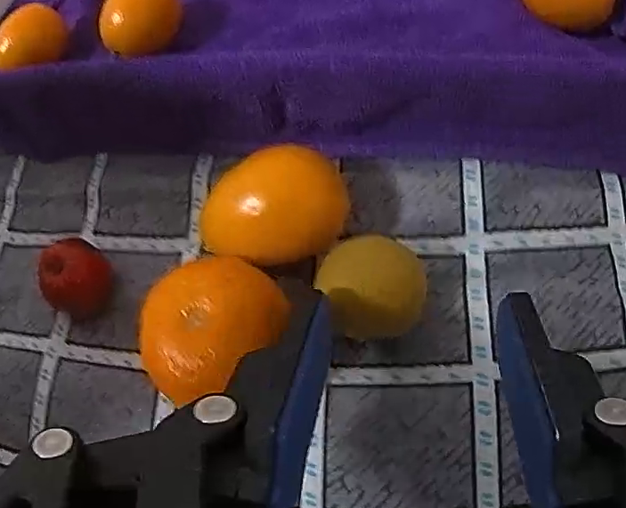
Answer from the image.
the surface at (197, 186) camera depth ... 173 mm
distance the yellow fruit at (373, 284) to the surface at (160, 238) ... 75 mm
distance camera to the yellow fruit at (373, 284) ... 131 mm
measured distance the surface at (197, 186) to the surface at (272, 106) ... 38 mm
